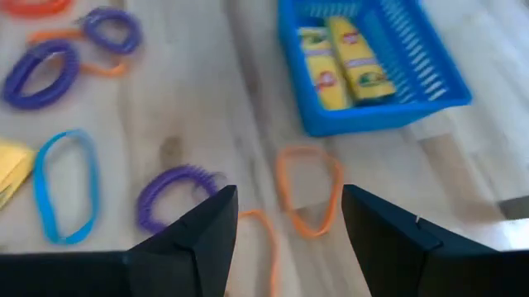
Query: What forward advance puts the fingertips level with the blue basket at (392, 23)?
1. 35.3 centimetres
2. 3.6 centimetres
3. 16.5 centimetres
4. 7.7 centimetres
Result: 3.
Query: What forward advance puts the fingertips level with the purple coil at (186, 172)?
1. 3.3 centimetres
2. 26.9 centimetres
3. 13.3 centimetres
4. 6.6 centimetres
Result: 4.
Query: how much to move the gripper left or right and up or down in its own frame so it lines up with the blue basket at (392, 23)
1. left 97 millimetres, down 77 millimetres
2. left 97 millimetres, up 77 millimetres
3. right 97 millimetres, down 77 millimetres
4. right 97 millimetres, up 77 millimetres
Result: 4.
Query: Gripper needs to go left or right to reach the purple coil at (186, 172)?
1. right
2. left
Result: 2.
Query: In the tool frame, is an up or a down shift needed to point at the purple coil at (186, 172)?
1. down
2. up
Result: 1.
